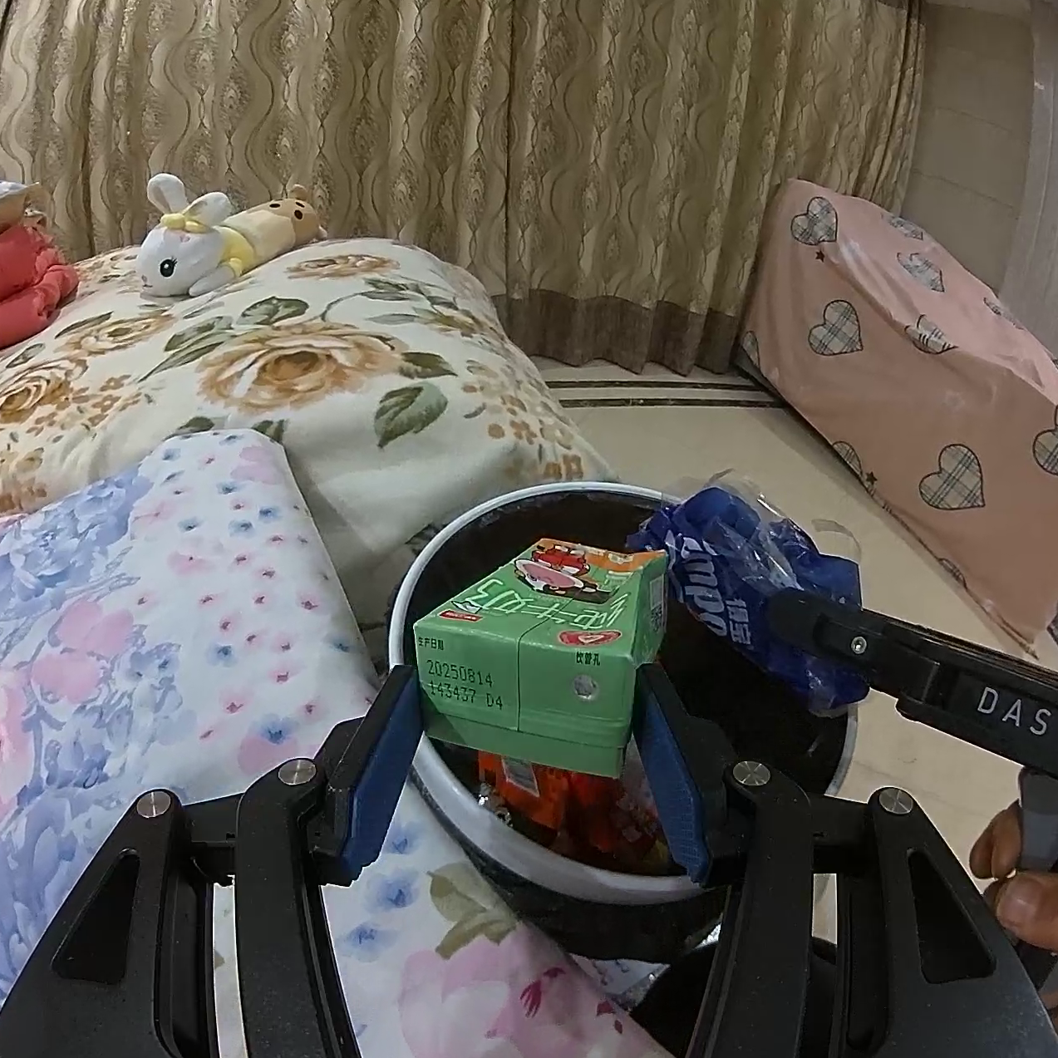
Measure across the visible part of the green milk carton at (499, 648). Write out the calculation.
Physical span ≈ 4.9 cm
Opposite edges: (413, 639), (640, 665)
Apparent span = √((640 - 413)² + (665 - 639)²) = 228 px
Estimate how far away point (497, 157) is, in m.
1.104
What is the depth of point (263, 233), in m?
0.620
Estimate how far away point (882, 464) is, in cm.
121.2
